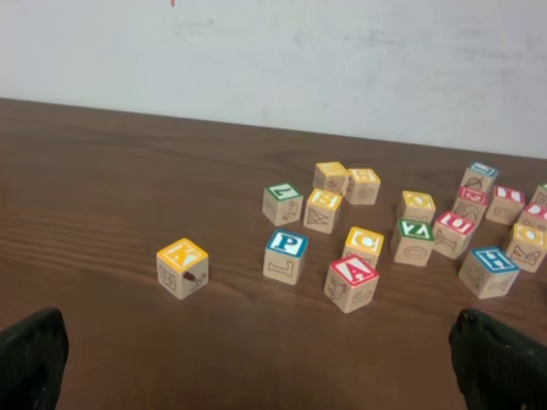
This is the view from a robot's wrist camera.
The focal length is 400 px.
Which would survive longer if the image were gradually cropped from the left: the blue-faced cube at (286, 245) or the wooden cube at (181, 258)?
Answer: the blue-faced cube
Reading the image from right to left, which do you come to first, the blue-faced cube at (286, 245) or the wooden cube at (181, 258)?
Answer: the blue-faced cube
